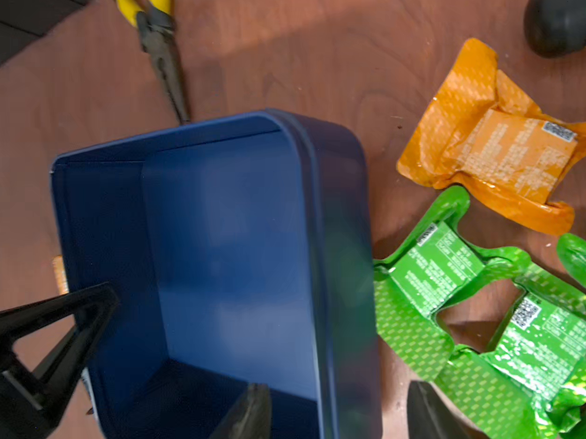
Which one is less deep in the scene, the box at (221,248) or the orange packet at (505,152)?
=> the orange packet
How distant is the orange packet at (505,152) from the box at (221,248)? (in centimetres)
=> ~19.0 cm
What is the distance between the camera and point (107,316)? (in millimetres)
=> ~239 mm
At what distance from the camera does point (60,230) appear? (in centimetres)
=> ~23.1 cm
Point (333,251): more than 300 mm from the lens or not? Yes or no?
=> no
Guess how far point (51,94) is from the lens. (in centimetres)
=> ~36.4 cm
